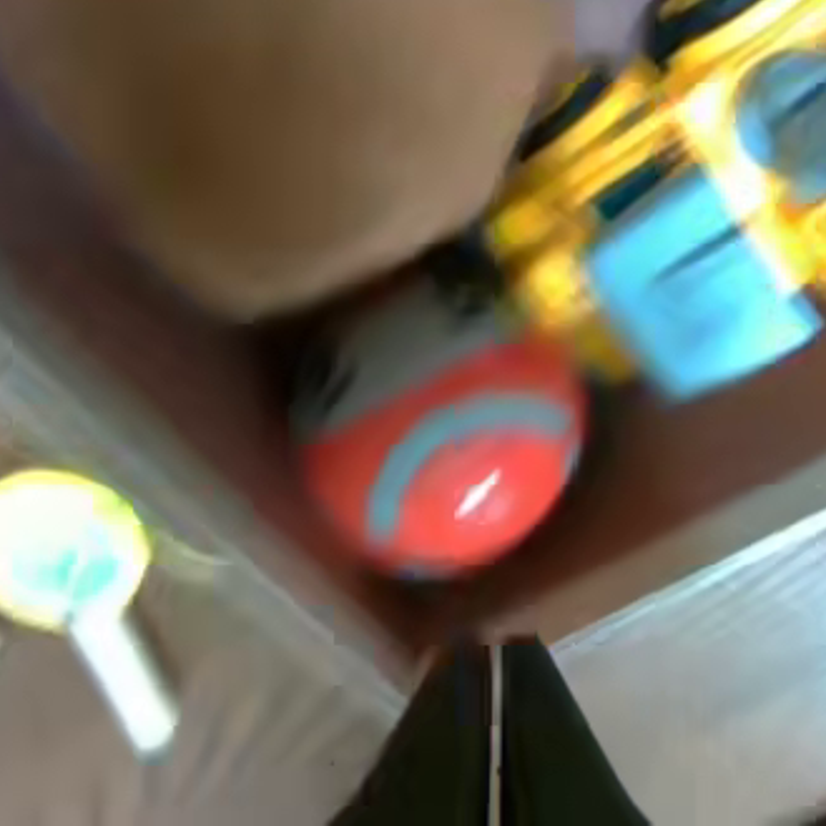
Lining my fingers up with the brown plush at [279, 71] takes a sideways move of 0.028 meters left.
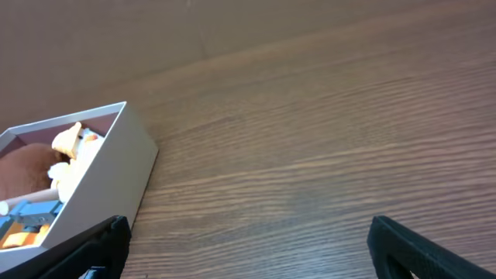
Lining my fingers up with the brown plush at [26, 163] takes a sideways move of 0.267 meters left.
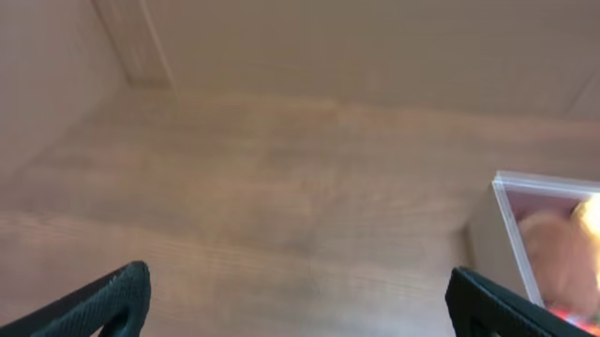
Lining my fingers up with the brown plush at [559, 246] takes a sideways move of 0.249 meters right.
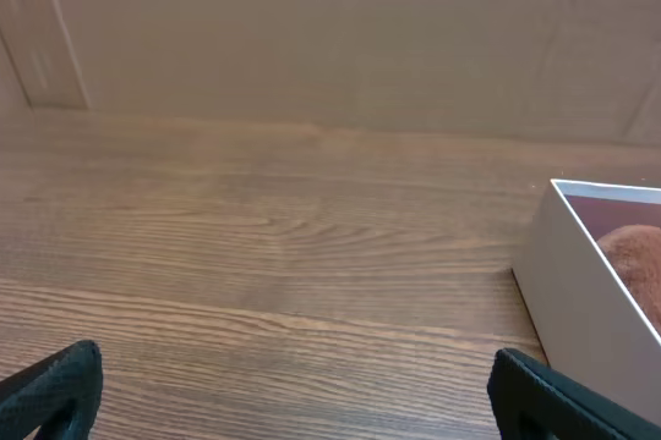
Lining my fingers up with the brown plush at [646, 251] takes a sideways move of 0.222 meters right.
